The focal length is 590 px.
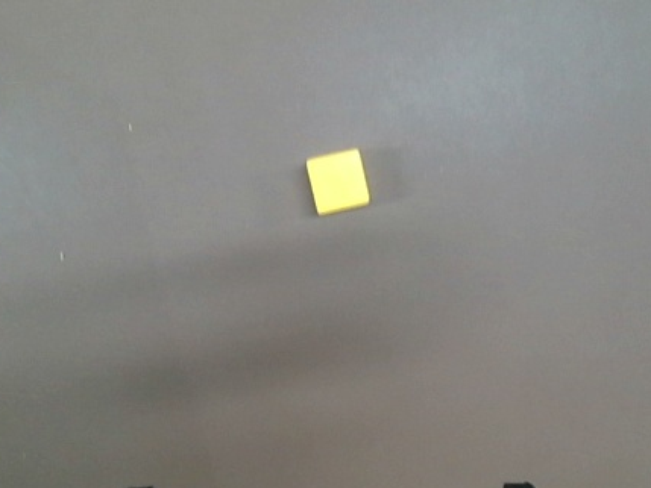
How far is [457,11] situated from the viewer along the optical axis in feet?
1.84

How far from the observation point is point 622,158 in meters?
0.56

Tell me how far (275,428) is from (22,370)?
0.936ft

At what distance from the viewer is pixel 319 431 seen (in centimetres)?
63.8

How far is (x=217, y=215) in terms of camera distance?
613 mm

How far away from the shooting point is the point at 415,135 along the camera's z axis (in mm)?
582

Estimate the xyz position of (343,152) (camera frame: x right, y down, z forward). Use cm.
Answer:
(1.9, -9.1, 59.1)

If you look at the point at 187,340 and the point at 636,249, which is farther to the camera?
the point at 187,340

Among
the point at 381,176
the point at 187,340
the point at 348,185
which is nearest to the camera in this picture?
the point at 348,185

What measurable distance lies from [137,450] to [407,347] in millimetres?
326

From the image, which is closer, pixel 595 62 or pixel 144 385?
pixel 595 62

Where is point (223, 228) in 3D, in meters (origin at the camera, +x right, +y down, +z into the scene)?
(-0.103, -0.016, 0.614)

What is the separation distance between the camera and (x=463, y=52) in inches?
22.29

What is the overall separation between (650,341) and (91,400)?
0.61 metres

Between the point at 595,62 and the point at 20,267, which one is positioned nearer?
the point at 595,62

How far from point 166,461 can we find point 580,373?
46.8cm

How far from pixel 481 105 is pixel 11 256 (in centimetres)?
50.9

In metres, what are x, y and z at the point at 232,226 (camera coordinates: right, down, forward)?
(-0.094, -0.017, 0.613)

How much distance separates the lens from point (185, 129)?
0.60 metres

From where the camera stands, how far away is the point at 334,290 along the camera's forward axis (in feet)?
2.01

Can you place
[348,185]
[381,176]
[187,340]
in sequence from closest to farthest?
[348,185], [381,176], [187,340]

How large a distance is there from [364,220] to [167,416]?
0.31 meters

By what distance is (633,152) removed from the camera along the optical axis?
563 mm
